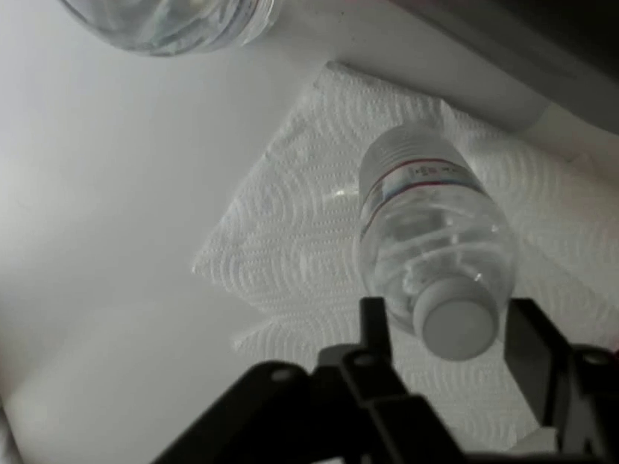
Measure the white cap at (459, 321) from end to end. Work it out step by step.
Physical span: about 2.6 cm
Edges: (430, 285), (483, 351)
Span in pixels = sqrt((483 - 430)^2 + (351 - 285)^2) = 85 px
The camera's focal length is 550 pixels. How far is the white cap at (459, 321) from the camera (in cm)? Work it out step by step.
Depth = focal length * physical span / span in pixels = 550 * 2.6 / 85 = 16.8 cm
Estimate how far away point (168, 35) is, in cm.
18.4
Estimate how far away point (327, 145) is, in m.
0.336
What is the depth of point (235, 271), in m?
0.373
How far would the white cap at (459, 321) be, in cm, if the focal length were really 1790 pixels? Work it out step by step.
Depth = focal length * physical span / span in pixels = 1790 * 2.6 / 85 = 54.8 cm
